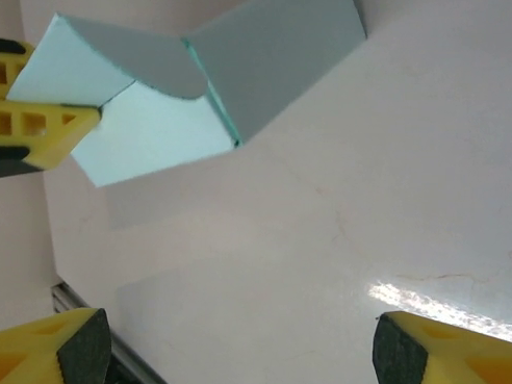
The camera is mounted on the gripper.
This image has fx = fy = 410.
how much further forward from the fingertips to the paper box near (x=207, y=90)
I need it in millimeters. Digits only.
65
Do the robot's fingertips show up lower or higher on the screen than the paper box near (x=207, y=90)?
lower
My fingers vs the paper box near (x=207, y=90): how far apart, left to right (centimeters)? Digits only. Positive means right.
-1.1
